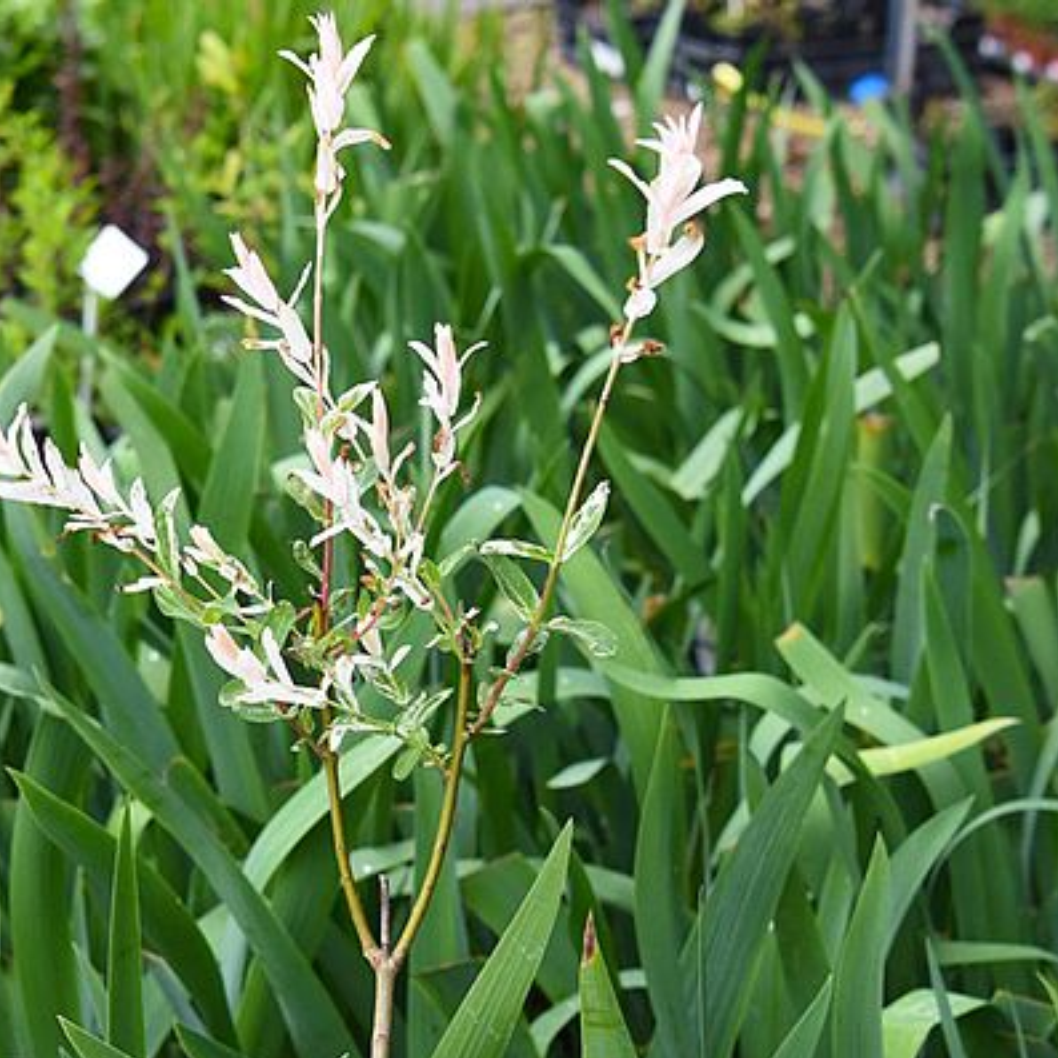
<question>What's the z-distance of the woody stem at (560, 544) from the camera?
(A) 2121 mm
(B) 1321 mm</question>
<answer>(B)</answer>
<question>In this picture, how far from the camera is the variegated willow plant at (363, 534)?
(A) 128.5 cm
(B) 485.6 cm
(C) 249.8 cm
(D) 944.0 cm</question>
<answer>(A)</answer>
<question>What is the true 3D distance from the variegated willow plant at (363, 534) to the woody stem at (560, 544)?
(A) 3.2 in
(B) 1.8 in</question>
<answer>(A)</answer>
